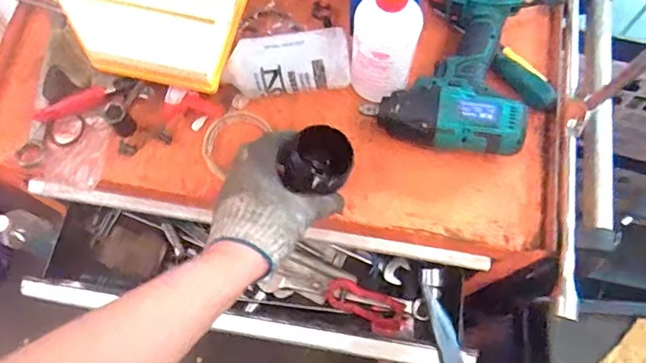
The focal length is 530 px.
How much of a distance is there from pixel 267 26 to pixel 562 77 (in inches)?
14.97

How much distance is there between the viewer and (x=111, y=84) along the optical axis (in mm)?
643

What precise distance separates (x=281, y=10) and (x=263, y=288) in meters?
0.403

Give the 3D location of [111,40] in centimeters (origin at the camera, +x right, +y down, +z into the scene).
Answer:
(-24.1, -16.0, 59.7)

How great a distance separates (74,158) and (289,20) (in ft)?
1.042

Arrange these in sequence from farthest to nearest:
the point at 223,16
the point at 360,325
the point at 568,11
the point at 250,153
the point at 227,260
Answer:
the point at 360,325, the point at 568,11, the point at 223,16, the point at 250,153, the point at 227,260

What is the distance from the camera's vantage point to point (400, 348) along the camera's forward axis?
2.288 feet

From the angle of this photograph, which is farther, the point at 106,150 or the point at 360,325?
the point at 360,325

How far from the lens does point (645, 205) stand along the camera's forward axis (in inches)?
63.13

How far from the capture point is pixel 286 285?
0.807m

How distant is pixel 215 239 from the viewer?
0.504m

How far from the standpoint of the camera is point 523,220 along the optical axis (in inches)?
23.54

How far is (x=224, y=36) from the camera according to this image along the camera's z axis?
2.006 ft

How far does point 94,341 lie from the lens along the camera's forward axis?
402 millimetres

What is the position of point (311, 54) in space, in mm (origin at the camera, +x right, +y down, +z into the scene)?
(-13, -141, 582)

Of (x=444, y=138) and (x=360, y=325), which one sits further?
(x=360, y=325)

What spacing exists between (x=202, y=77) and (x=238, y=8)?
0.105 meters

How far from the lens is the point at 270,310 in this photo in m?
0.810

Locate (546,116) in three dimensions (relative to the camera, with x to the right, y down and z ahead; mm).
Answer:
(267, -77, 625)

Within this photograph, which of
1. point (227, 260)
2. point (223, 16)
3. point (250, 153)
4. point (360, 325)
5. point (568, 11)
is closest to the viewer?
point (227, 260)

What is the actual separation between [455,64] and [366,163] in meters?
0.153

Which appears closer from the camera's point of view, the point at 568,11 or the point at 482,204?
the point at 482,204

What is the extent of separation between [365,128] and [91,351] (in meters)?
0.380
